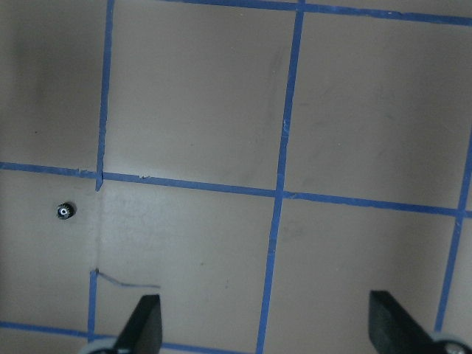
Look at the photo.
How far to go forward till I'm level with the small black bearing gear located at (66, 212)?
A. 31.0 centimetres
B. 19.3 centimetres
A
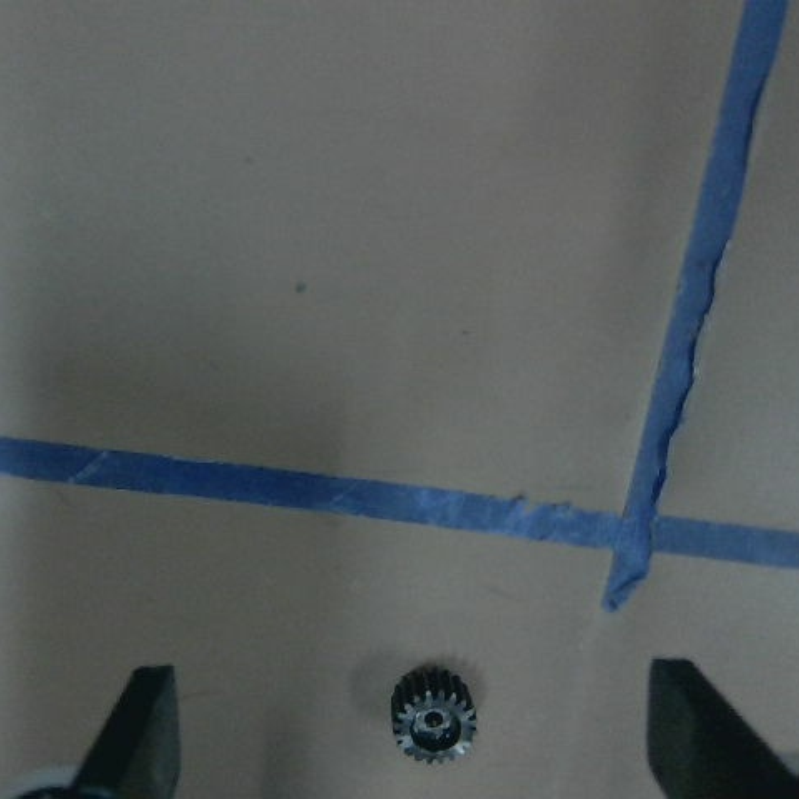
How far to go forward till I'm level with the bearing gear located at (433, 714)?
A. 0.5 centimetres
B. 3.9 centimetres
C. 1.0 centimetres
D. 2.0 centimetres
B
